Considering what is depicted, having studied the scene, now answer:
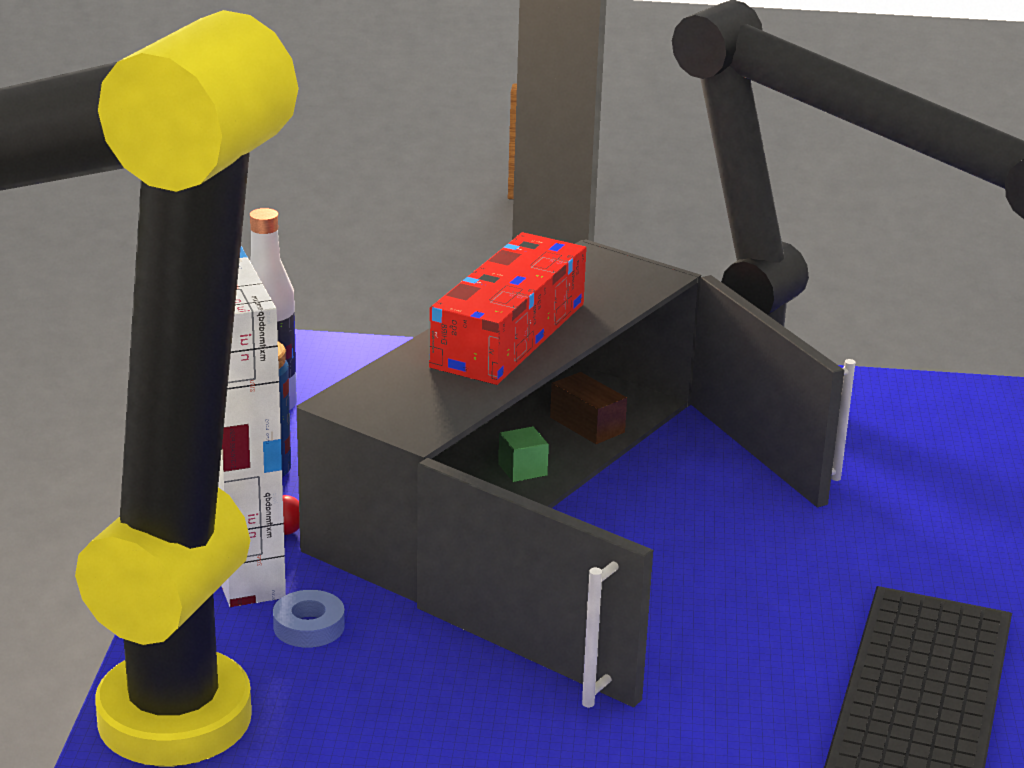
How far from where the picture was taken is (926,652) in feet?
5.928

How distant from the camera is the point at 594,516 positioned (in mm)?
2030

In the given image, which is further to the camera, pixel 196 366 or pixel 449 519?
pixel 449 519

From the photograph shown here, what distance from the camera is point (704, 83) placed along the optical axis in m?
2.133

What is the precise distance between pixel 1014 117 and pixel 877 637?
407.4 cm

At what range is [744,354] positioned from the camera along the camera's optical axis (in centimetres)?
211.8

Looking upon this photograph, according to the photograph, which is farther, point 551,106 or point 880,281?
point 880,281

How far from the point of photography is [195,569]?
159.0 cm

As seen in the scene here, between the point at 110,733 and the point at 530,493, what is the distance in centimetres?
56.1

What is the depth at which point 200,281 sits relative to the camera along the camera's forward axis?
145.9 cm

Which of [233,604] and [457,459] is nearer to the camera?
[233,604]

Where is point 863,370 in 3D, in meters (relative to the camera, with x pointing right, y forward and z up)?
(0.418, 2.334, 0.016)

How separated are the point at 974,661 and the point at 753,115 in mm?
665

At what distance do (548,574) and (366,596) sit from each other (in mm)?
228

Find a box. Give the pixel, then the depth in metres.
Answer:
[506, 308], 1.927 metres

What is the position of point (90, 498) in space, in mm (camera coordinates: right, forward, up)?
(-789, 3671, -214)

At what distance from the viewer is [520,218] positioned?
12.076ft

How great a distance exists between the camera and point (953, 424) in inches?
87.55
